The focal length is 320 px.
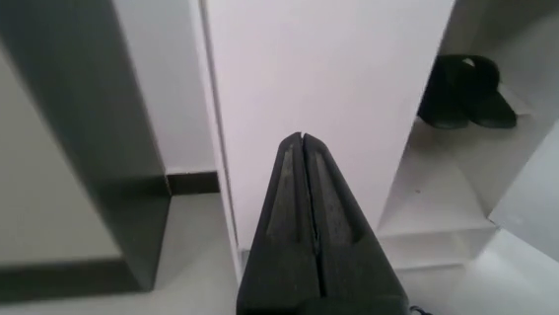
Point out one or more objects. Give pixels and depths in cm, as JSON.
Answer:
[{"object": "black slippers", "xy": [469, 93], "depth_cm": 52.1}, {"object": "dark panel", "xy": [41, 56], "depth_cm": 35.4}, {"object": "bare bottom board", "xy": [425, 190], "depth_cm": 67.0}]

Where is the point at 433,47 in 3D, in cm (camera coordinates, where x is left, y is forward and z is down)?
(-17.4, 36.3, -12.4)

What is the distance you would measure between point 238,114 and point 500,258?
2.321ft

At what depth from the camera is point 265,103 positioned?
386mm

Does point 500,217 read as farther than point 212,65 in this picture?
Yes

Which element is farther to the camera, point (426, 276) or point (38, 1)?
point (426, 276)

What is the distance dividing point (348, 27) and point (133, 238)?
1.662 feet

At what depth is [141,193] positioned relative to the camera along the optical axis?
63.6cm

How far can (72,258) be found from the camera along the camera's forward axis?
539 millimetres

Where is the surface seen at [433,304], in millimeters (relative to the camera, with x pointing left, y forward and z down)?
(-314, 652, 301)

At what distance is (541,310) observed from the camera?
0.65m

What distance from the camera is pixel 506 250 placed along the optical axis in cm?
74.3

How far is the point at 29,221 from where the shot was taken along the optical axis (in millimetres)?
471

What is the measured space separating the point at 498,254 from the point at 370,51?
648 mm

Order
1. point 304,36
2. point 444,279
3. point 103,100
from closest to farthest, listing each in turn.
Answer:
point 304,36 < point 103,100 < point 444,279

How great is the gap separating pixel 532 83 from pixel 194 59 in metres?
0.59

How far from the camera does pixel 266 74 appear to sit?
1.189 ft

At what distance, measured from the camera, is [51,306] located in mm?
621
